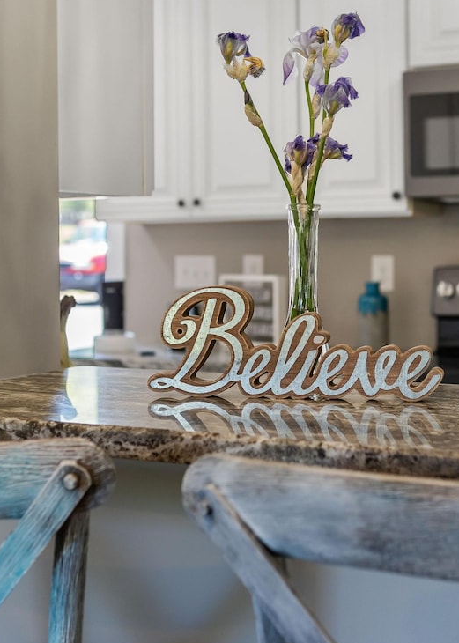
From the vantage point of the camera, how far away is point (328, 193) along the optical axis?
287 centimetres

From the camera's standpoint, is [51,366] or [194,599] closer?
[194,599]

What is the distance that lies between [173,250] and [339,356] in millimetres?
2528

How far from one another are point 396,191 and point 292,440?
2100 mm

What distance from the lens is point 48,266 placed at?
138 cm

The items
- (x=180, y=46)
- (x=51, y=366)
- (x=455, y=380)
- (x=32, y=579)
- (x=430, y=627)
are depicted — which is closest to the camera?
(x=430, y=627)

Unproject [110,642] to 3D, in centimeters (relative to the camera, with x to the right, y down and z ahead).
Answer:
(-14, 39, 110)

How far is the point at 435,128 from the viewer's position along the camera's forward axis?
2654 millimetres

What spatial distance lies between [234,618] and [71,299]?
628 millimetres

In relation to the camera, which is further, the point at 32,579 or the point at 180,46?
the point at 180,46

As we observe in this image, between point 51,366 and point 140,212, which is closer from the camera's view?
point 51,366

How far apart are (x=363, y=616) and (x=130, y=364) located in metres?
2.08

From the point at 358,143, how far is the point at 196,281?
93 centimetres

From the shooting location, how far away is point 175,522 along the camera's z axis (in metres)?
1.06

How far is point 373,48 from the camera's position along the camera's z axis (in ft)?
9.14

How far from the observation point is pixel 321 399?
1035 millimetres

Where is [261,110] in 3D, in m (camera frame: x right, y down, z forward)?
(0.10, -0.70, 2.98)

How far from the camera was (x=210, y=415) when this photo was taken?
0.94m

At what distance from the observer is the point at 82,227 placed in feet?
13.0

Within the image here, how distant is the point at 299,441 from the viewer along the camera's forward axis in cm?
80

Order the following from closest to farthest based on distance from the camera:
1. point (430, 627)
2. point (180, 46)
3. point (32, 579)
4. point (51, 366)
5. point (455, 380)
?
point (430, 627) < point (32, 579) < point (51, 366) < point (455, 380) < point (180, 46)

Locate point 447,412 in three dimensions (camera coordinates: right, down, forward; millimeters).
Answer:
(232, 97, 960)

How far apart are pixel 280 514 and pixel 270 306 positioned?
2589 millimetres
